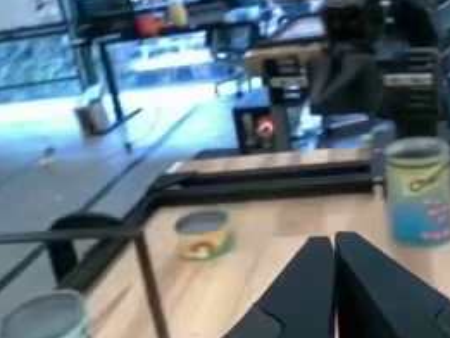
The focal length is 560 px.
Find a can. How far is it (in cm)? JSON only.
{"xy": [416, 156], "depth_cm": 55.5}
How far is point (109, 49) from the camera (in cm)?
434.3
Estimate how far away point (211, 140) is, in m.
3.829
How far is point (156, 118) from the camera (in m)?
4.446
